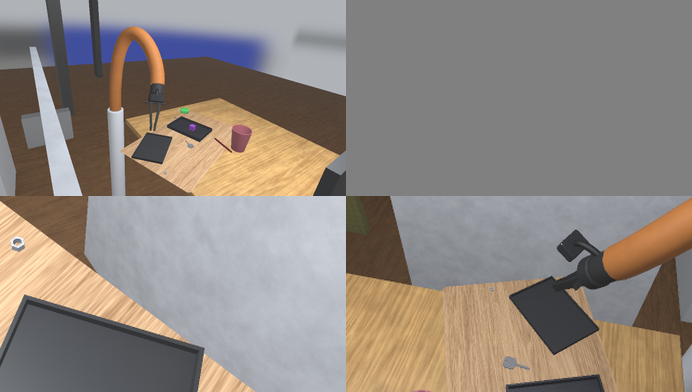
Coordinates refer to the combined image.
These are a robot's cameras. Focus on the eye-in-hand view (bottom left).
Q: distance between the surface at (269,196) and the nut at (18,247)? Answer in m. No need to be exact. 0.33 meters
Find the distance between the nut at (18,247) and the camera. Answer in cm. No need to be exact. 24 centimeters
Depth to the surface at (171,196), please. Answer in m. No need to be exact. 0.62 meters
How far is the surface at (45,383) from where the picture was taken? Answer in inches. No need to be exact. 8 inches
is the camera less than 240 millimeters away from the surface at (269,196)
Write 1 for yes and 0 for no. 0
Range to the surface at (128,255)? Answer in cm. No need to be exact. 84 centimeters
